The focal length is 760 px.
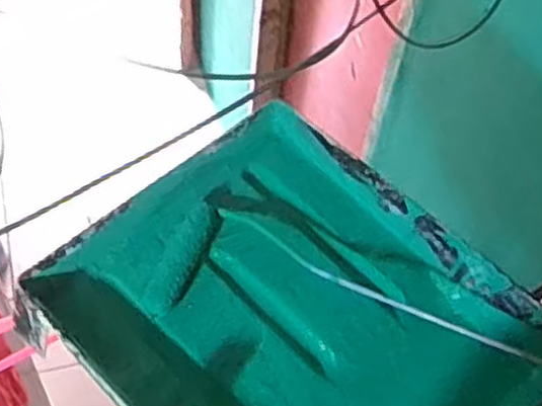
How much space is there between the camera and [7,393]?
1486mm

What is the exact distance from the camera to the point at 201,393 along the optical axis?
569 millimetres

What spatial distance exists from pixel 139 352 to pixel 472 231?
0.88 m

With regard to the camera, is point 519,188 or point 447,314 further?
point 519,188

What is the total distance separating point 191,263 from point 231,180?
0.09 m

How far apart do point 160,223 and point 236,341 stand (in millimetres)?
124

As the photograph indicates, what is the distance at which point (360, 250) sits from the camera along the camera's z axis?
661 millimetres

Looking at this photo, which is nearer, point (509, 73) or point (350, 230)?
point (350, 230)

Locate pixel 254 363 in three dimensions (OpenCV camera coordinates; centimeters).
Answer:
(-1.3, 12.7, 58.2)

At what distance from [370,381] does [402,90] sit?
97.7 centimetres

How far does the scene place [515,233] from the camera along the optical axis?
122.2cm

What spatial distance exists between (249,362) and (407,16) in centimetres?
98.5

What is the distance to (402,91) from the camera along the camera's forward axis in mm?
1495

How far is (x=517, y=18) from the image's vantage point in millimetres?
1096

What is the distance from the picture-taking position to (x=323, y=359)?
59.3 cm

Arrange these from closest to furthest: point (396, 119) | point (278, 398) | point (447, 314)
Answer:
point (278, 398) < point (447, 314) < point (396, 119)

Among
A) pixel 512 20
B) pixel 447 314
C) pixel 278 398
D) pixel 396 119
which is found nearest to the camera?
pixel 278 398

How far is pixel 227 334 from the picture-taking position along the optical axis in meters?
0.59

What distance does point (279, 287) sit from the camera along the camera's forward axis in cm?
62.2

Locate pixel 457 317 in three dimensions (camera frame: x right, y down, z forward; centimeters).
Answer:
(15.6, 9.7, 63.6)

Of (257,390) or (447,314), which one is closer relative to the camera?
(257,390)

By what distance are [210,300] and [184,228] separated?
0.07 m

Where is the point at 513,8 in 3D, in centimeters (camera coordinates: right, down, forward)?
(33.1, -26.3, 109.5)
